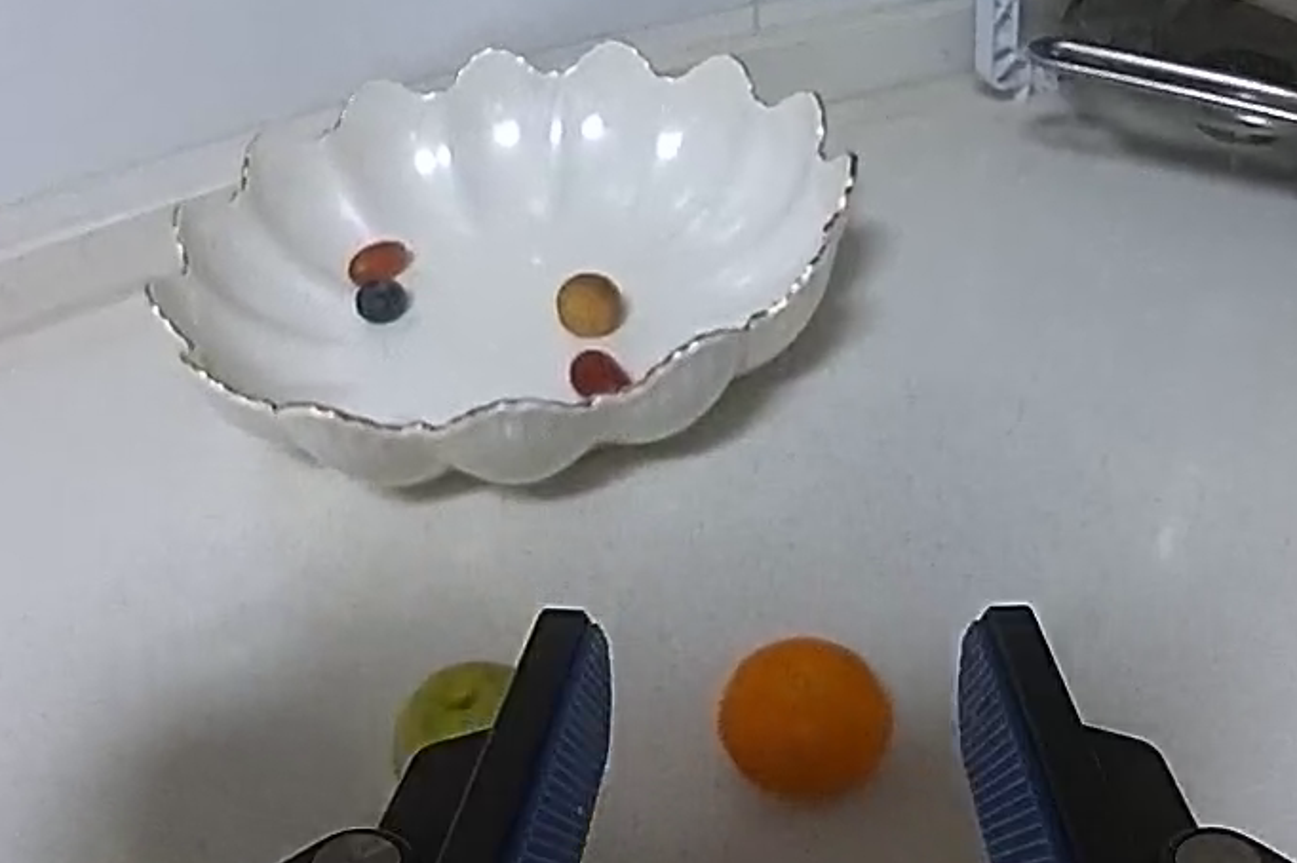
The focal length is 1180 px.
**Question:** I'm about to grab the orange. How wide is it?
**Answer:** around 1.8 in

**Question:** Depth of the white scalloped bowl from the viewer?
**Answer:** around 20.6 in

**Question:** Give an estimate of the distance between the orange at (803, 711) and the white scalloped bowl at (708, 196).
**Answer:** around 11.2 in

